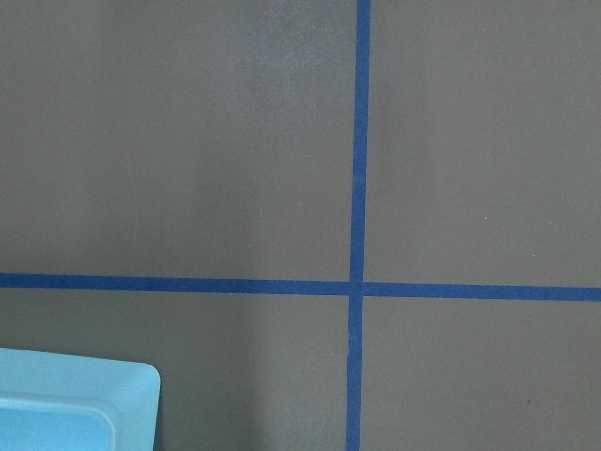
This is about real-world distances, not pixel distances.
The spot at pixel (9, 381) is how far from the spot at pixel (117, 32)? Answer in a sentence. Going straight from the spot at pixel (117, 32) to the spot at pixel (9, 381) covers 241 millimeters.
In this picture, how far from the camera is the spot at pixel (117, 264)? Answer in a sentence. Measured from the camera, the spot at pixel (117, 264) is 313 millimeters away.
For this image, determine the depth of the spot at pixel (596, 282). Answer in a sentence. The distance from the camera to the spot at pixel (596, 282) is 317 millimeters.
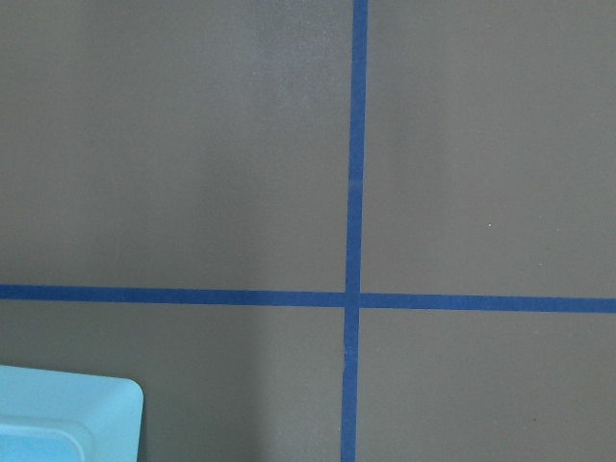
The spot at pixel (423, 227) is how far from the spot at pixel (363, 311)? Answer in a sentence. Going straight from the spot at pixel (363, 311) to the spot at pixel (423, 227) covers 71 millimeters.
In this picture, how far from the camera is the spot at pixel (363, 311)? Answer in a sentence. Measured from the camera, the spot at pixel (363, 311) is 304 millimeters away.
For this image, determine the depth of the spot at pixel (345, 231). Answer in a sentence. The distance from the camera to the spot at pixel (345, 231) is 305 millimeters.
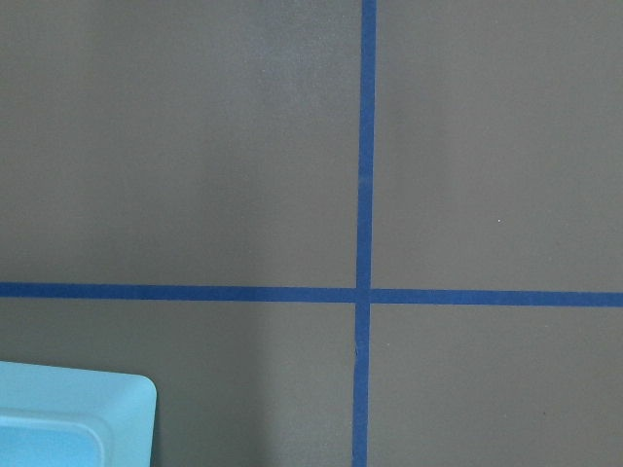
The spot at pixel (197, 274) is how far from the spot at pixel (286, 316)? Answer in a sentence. Going straight from the spot at pixel (286, 316) to the spot at pixel (197, 274) covers 68 millimeters.
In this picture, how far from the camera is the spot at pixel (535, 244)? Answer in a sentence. Measured from the camera, the spot at pixel (535, 244) is 311 millimeters away.
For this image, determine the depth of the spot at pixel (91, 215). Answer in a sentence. The distance from the camera to the spot at pixel (91, 215) is 307 millimeters.
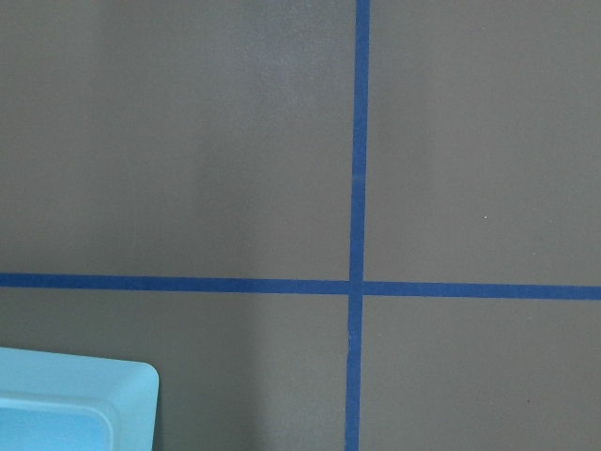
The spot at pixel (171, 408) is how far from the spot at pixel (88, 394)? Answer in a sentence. Going straight from the spot at pixel (88, 394) to the spot at pixel (171, 408) covers 94 millimeters.
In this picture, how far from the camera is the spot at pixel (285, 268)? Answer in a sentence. Measured from the camera, the spot at pixel (285, 268) is 313 millimeters away.
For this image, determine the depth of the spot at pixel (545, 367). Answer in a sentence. The distance from the camera to the spot at pixel (545, 367) is 314 millimeters.
